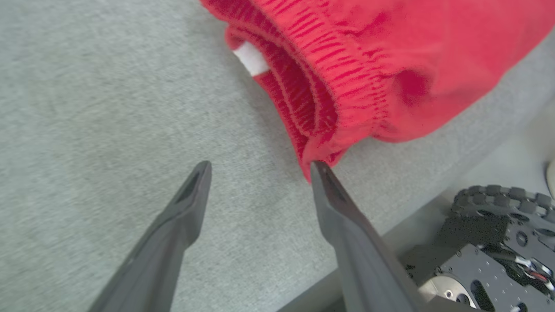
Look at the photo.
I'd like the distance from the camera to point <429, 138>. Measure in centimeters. 17 centimeters
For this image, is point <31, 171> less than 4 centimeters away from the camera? no
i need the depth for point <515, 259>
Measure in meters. 0.38 meters
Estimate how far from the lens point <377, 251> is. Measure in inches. 3 inches
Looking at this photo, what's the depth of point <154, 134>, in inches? 4 inches
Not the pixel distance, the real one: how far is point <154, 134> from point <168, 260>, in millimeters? 65 millimeters
